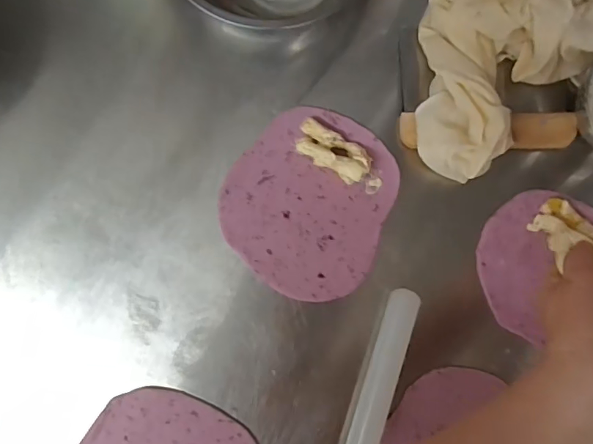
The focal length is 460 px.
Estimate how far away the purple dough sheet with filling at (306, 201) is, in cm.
39.4
